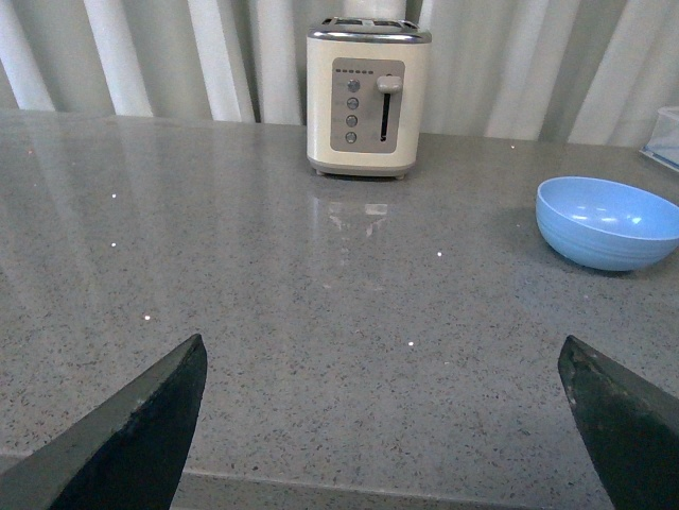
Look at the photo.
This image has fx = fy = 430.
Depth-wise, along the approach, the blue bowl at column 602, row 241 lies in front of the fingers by 24.5 cm.
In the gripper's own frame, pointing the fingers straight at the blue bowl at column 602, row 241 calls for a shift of 21.9 cm to the right and 9.7 cm down.
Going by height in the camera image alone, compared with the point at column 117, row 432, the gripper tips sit higher.
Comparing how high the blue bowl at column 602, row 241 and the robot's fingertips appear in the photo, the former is higher.
